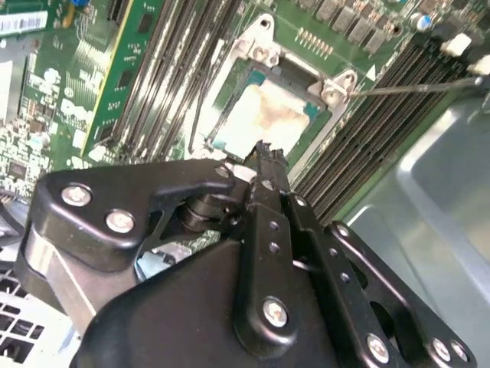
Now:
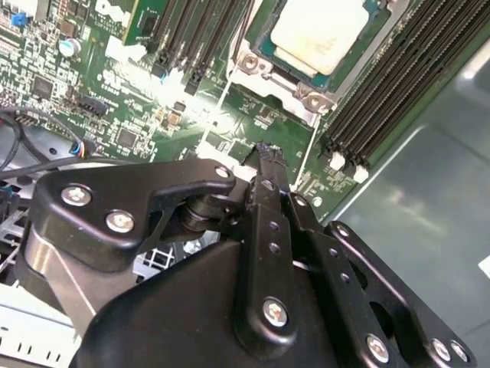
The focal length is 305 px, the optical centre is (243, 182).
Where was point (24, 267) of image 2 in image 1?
on the gripper
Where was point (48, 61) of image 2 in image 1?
[21, 149]
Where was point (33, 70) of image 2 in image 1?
[7, 157]
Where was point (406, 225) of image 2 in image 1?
hidden
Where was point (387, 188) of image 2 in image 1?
hidden
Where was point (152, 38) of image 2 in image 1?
[113, 137]
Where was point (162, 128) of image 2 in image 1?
hidden
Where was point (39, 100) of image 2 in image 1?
[15, 180]
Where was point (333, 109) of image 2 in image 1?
hidden
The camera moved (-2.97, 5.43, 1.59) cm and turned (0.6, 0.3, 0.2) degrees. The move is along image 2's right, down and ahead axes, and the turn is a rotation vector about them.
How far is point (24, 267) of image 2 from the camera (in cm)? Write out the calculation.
Same point in image 1: it moves with the camera, so can't triangulate
Estimated depth ≈ 7.5 cm
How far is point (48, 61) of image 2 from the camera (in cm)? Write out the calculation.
Same point in image 1: (21, 149)
Lens distortion: small
With the camera's turn undone = (21, 149) rotated by (-0.6, -0.3, -0.2) degrees = (19, 153)
Shift in y = 153 - 61 = 92 px
Pixels from centre = 153 - 182 = -29 px
Depth = (focal length * move down - pixels from centre * move ahead) / shift = (305 * 5.43 - (-29) * 1.59) / 92 = (1656.15 - (-46.11)) / 92 = 1702.26 / 92 = 18.5 cm
